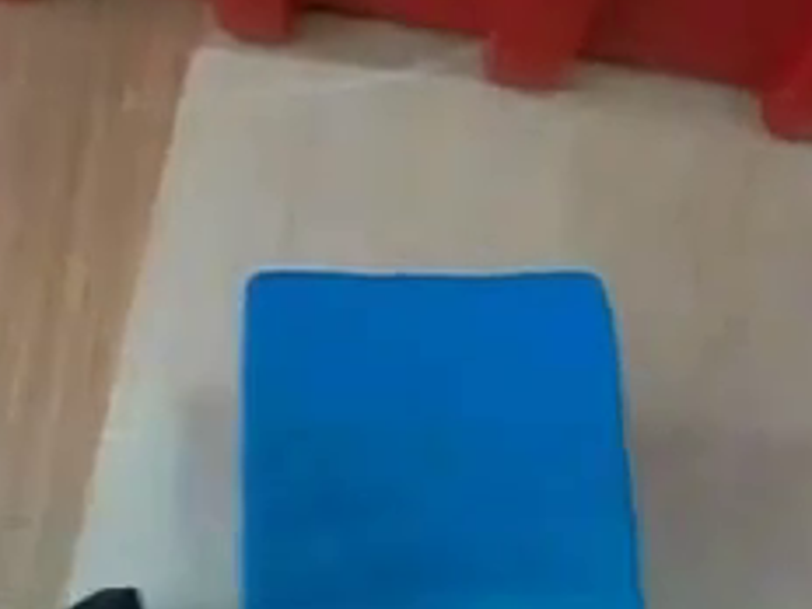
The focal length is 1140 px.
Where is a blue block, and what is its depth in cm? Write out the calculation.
Position in the image: (439, 470)
Edge pixels: (242, 483), (630, 478)
Size in pixels = √((630 − 242)² + (483 − 478)²) = 388 px
Actual size ≈ 3.2 cm
Distance from the camera = focal length × actual size / size in pixels = 1140 × 3.2 / 388 = 9.4 cm
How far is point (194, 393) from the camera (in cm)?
12.1
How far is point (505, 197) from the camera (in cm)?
12.7
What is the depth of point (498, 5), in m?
0.123
